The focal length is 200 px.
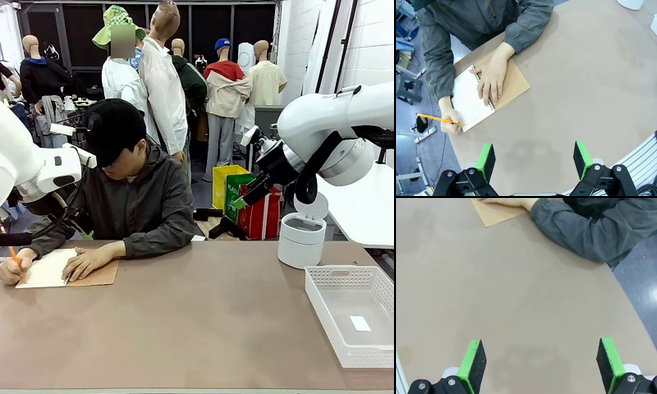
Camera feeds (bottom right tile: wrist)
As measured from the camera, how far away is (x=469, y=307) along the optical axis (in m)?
0.46

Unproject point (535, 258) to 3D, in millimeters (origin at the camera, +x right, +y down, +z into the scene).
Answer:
(23, -97, 512)

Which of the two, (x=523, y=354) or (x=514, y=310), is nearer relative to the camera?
(x=523, y=354)

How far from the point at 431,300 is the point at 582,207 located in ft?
1.72

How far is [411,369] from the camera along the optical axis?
399 millimetres

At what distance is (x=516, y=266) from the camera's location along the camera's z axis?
500 mm

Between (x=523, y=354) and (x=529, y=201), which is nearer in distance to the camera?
(x=523, y=354)

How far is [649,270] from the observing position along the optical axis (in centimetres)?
155.6

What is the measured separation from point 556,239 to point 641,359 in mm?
381

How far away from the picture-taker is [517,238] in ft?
1.74

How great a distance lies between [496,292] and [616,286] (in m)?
0.31

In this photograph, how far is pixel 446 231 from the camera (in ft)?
1.73

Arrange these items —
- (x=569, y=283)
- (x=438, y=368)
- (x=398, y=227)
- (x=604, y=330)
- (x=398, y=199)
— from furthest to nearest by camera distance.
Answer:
1. (x=398, y=199)
2. (x=398, y=227)
3. (x=569, y=283)
4. (x=604, y=330)
5. (x=438, y=368)

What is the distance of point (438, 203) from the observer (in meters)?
0.56

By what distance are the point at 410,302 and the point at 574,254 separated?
1.470 feet

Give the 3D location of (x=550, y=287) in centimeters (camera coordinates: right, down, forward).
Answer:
(5.8, -2.1, 48.7)

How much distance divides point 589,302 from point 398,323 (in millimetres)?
481

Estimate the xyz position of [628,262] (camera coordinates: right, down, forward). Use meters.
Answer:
(0.874, -0.289, 1.568)

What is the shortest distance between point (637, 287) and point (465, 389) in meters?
1.70

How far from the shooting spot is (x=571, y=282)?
49.5 centimetres

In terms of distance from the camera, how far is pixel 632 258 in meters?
1.58

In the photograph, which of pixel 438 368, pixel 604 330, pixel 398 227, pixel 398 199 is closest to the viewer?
pixel 438 368
